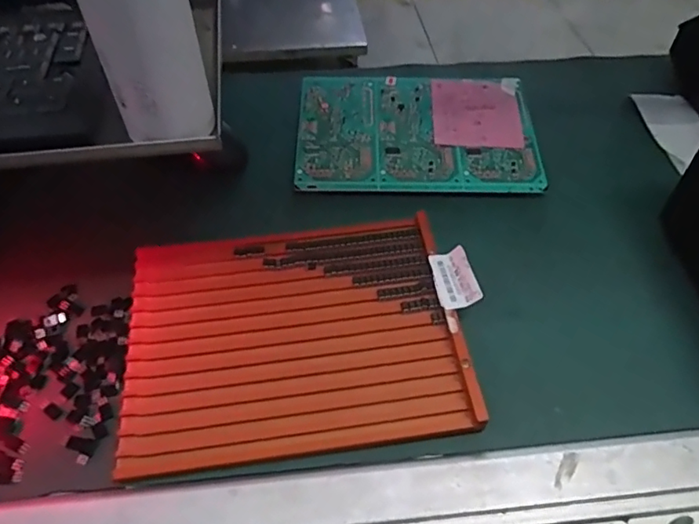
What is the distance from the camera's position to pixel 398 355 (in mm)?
399

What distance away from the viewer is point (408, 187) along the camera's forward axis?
492 mm

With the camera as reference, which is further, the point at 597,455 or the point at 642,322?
the point at 642,322

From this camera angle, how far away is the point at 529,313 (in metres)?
0.424

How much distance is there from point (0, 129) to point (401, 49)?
1.537 m

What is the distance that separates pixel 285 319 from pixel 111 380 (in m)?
0.127

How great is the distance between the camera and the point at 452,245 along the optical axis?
440 mm

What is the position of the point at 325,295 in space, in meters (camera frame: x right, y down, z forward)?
(-0.018, 0.026, 0.426)

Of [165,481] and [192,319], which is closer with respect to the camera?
[165,481]

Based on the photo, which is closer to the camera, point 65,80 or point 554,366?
point 65,80

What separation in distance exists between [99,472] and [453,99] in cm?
43.4

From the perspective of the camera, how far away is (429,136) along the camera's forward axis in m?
0.522

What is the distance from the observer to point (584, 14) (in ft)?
6.428

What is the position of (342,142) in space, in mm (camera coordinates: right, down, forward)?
(-7, -111, 516)

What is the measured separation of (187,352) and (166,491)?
0.094 m

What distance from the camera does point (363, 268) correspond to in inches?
17.17

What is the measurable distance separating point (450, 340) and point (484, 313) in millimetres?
40

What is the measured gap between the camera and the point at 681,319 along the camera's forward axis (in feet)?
1.390

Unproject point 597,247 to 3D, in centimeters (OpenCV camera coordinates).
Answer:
(20.4, -1.2, 45.9)

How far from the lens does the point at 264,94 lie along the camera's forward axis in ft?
1.937

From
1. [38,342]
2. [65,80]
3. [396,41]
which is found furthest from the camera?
[396,41]

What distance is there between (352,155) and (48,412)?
0.316 meters

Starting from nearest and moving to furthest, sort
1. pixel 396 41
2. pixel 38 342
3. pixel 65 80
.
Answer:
pixel 65 80, pixel 38 342, pixel 396 41
